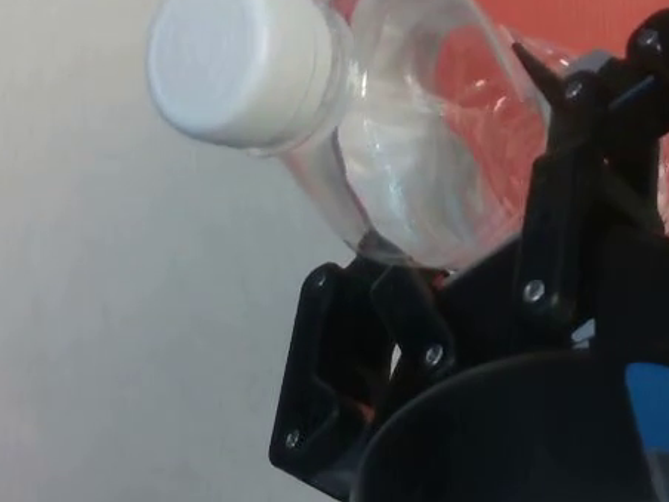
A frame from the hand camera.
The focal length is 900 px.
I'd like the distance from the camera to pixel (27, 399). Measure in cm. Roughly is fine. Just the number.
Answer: 54
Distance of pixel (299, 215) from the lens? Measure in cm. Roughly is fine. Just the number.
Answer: 50
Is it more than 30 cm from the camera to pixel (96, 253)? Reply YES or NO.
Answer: YES
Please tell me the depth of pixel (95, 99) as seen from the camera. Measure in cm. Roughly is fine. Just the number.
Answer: 50
